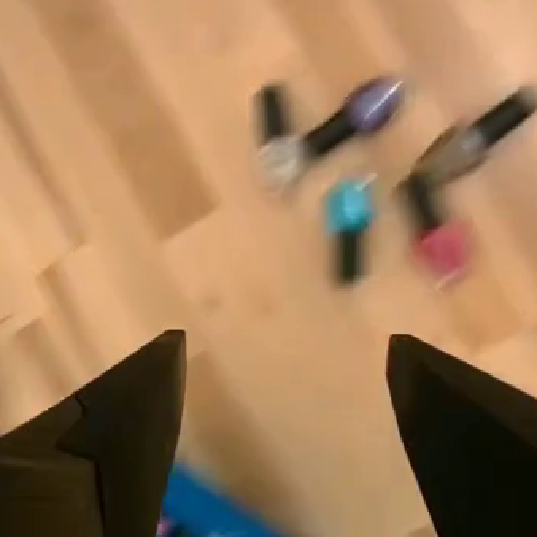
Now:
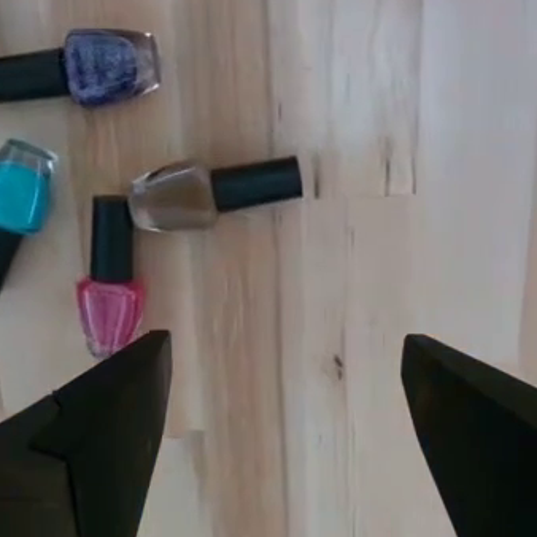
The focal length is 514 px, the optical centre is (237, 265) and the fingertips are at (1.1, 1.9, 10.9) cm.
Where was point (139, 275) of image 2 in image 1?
[447, 221]
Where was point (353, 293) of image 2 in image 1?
out of view
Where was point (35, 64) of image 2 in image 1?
[337, 119]
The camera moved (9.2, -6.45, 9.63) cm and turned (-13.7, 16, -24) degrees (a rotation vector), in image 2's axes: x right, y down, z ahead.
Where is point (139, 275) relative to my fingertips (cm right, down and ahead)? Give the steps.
In image 1: (447, 221)
Lens distortion: small
Without the rotation = (447, 221) rotated by (13.7, -16, 24) degrees = (325, 162)
Parallax in x = 325 − 139 = 186 px
Pixels from centre = 325 − 237 = 88 px
Depth = (focal length × move right − pixels from centre × move ahead) ÷ parallax = (514 × 9.2 − 88 × 9.63) ÷ 186 = (4728.8 − 847.44) ÷ 186 = 3881.36 ÷ 186 = 20.9 cm
Right of the camera = (x − centre x) × depth ÷ focal length = (139 − 237) × 20.9 ÷ 514 = -4.0 cm
Down from the camera = (y − centre y) × depth ÷ focal length = (275 − 265) × 20.9 ÷ 514 = 0.4 cm
From the fingertips = (right, down, depth) − fingertips = (-4.0, 0.4, 20.9) − (1.1, 1.9, 10.9) = (-5.1, -1.5, 10.0) cm
Between the fingers? no
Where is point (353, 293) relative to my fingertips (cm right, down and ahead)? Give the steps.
In image 1: out of view, so can't triangulate
Depth ≈ 20.7 cm
Right of the camera = (x − centre x) × depth ÷ focal length = (353 − 237) × 20.7 ÷ 514 = 4.7 cm
Down from the camera = (y − centre y) × depth ÷ focal length = (293 − 265) × 20.7 ÷ 514 = 1.1 cm
From the fingertips = (right, down, depth) − fingertips = (4.7, 1.1, 20.7) − (1.1, 1.9, 10.9) = (3.6, -0.8, 9.8) cm
Between the fingers? no
